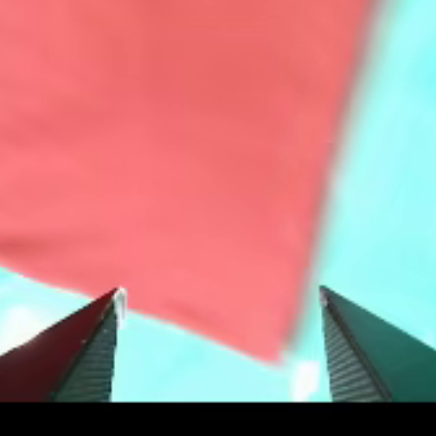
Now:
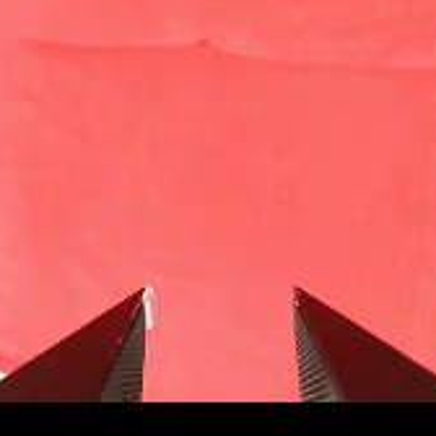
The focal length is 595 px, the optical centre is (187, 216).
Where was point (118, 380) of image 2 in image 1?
on the gripper
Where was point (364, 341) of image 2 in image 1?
on the gripper
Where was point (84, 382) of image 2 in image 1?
on the gripper
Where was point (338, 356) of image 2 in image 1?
on the gripper
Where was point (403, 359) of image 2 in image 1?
on the gripper
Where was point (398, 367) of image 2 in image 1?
on the gripper
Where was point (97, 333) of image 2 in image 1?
on the gripper
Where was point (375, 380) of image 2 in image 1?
on the gripper
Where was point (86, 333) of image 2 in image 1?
on the gripper
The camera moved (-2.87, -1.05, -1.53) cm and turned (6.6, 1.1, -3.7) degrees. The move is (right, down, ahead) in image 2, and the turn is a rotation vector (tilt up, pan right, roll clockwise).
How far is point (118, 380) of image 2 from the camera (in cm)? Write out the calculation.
Match in image 1: it moves with the camera, so can't triangulate
Depth ≈ 13.0 cm
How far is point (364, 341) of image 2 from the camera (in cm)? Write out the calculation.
Match in image 1: it moves with the camera, so can't triangulate
Depth ≈ 13.2 cm
